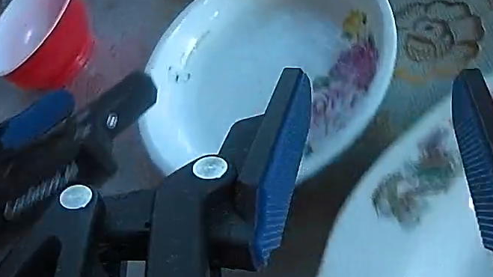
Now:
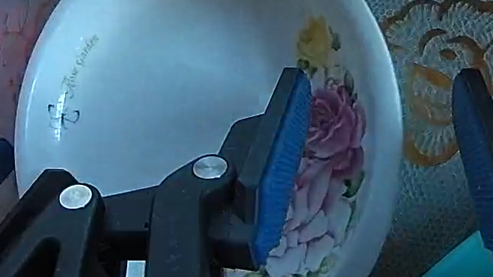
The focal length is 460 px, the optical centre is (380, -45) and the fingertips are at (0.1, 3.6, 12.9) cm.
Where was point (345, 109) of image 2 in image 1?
[367, 52]
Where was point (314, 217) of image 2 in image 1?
[345, 110]
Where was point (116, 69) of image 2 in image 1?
[219, 51]
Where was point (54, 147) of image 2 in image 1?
[170, 97]
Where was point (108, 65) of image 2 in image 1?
[215, 48]
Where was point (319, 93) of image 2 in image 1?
[354, 47]
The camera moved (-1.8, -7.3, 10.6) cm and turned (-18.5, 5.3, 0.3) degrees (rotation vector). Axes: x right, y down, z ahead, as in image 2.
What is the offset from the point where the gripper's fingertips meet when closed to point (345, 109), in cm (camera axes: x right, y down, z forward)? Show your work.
Match in image 1: (367, 52)
Lens distortion: small
Corrected for the turn = (367, 52) rotated by (18.5, -5.3, -0.3) degrees = (324, -98)
Parallax in y = -98 - 109 = -207 px
Pixels from centre = -98 - (-45) = -53 px
Depth = (focal length * move down - pixels from centre * move ahead) / parallax = (460 * (-7.3) - (-53) * 10.6) / (-207) = (-3358 - (-561.8)) / (-207) = -2796.2 / (-207) = 13.5 cm
Right of the camera ≈ -1.1 cm
Down from the camera ≈ 4.7 cm
Offset = (right, down, depth) - fingertips = (-1.1, 4.7, 13.5) - (0.1, 3.6, 12.9) = (-1.2, 1.1, 0.6) cm
Between the fingers? maybe
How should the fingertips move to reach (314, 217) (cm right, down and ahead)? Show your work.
Match in image 1: (345, 110)
Lens distortion: too large to triangulate
Estimated depth ≈ 11.7 cm
Right of the camera ≈ -1.9 cm
Down from the camera ≈ 7.6 cm
Offset = (right, down, depth) - fingertips = (-1.9, 7.6, 11.7) - (0.1, 3.6, 12.9) = (-2.0, 4.0, -1.2) cm
Between the fingers? no
